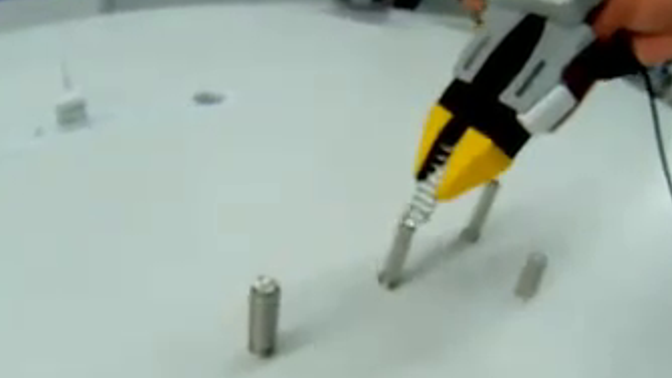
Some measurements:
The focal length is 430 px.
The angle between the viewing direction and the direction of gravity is 56 deg.
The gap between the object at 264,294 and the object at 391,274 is 9.1 cm.
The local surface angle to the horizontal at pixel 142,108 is 0 deg.
